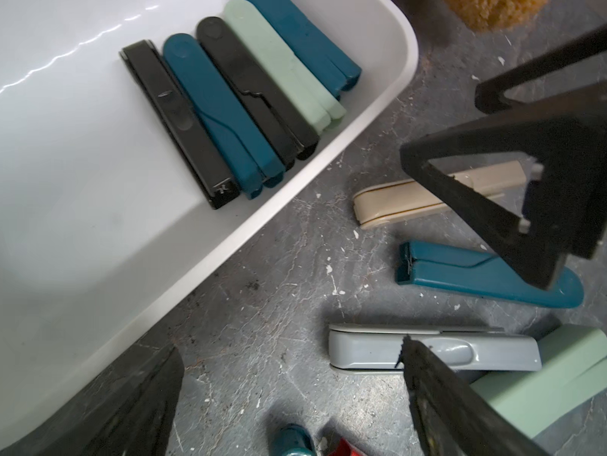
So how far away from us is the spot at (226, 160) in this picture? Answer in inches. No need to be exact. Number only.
7
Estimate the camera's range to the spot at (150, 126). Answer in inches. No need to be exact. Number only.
8
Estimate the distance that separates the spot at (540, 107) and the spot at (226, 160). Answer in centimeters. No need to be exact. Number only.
17
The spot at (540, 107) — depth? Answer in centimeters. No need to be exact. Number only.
8
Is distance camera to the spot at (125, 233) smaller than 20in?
Yes
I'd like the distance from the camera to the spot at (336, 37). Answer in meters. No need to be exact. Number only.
0.22
